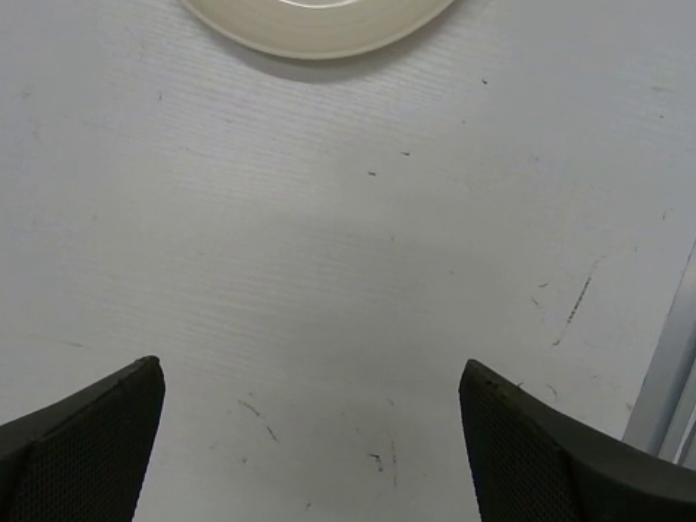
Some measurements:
Where's the cream plate at (306,5) relative to the claw, left or right?
Left.

Going 50 centimeters along the direction the fingers point: short of the cream plate at (306,5) still?
No.

